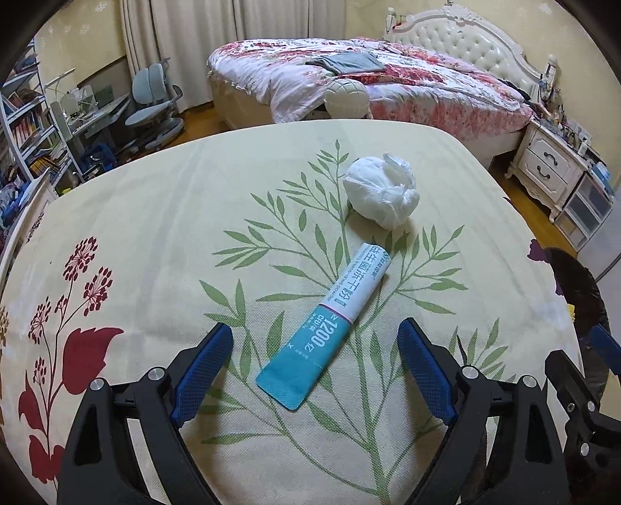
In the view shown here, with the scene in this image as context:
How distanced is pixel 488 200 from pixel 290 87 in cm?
49.0

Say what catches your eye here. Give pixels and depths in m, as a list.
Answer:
- floral tablecloth (155, 232): 0.160 m
- crumpled white tissue ball (382, 195): 0.129 m
- desk chair (155, 97): 1.440 m

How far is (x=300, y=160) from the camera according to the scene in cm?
20.4

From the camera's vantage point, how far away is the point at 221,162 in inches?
8.23

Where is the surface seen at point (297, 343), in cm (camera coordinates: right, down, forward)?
(-0.7, 3.8, 10.5)

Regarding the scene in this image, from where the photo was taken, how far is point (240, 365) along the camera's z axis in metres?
0.106

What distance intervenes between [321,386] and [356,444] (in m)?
0.034

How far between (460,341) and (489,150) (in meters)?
1.351

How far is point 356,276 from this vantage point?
11.9 centimetres

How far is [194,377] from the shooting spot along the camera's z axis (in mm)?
74

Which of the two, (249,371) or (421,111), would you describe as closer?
(249,371)

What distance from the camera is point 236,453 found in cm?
8.0

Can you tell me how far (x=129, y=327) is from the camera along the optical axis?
0.375 ft

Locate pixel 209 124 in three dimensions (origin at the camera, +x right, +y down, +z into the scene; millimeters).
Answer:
(-945, -1255, 1787)

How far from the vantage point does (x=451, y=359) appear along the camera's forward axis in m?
0.076

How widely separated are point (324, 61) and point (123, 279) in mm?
645

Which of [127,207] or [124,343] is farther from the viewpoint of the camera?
[127,207]

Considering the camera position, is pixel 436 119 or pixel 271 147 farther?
pixel 436 119
